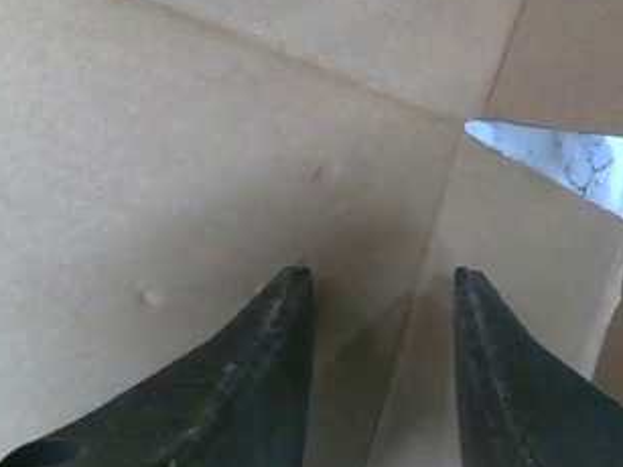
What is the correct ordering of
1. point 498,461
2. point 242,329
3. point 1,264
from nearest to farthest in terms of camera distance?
point 498,461 < point 242,329 < point 1,264

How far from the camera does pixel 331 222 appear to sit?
0.15 metres

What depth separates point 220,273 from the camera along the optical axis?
0.15 m

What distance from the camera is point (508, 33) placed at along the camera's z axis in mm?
160

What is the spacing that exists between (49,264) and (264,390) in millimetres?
60

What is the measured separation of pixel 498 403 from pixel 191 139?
8.2 centimetres

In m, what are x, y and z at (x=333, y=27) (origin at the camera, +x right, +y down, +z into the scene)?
(0.004, -0.037, 0.155)

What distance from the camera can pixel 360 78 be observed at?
0.511ft

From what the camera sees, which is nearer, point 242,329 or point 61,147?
point 242,329

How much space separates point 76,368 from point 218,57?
0.06 meters

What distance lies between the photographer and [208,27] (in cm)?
15.2

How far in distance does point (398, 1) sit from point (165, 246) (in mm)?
60

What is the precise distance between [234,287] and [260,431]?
0.06 m

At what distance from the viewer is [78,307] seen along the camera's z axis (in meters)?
0.15

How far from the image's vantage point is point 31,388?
14.6 cm

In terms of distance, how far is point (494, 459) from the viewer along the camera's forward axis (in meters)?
0.08

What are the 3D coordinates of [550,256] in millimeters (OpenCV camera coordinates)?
(45, 4, 162)

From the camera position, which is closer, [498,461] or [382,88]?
[498,461]

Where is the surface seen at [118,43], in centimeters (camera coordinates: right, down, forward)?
(-3.2, -3.2, 15.0)

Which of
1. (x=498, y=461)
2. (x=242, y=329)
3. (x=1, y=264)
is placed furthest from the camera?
(x=1, y=264)

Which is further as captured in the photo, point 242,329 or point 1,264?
point 1,264

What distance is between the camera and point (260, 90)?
15.3 cm

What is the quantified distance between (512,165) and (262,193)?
0.05m
